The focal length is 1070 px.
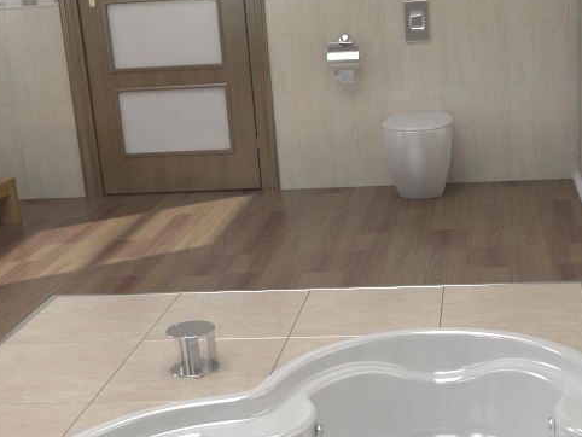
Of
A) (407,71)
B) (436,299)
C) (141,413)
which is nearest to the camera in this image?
(141,413)

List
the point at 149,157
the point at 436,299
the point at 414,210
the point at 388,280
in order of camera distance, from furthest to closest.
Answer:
the point at 149,157, the point at 414,210, the point at 388,280, the point at 436,299

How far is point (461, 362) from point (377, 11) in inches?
97.4

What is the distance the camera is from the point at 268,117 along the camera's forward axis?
18.4ft

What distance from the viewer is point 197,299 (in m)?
4.01

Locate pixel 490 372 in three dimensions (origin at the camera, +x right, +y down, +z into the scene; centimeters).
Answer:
(63, 49, 333)

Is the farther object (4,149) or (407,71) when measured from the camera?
(4,149)

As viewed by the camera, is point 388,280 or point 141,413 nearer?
point 141,413

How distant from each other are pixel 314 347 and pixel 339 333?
5.3 inches

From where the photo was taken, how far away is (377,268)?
4.20 m

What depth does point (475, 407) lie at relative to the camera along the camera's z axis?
3388 millimetres

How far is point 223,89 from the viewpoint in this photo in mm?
5653

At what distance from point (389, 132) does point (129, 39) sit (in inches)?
59.8

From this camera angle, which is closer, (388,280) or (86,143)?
(388,280)

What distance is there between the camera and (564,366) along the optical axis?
316 centimetres

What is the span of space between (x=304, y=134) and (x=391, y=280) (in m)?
1.74

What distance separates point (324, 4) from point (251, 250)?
1.50m

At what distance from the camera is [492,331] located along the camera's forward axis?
11.1 feet

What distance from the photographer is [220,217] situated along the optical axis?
205 inches

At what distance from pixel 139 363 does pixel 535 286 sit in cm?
144

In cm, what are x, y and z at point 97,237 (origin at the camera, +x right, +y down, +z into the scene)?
(-89, 9, 504)

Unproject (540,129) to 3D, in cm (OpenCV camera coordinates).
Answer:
(127, -45, 540)

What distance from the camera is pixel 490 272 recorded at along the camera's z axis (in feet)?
13.2
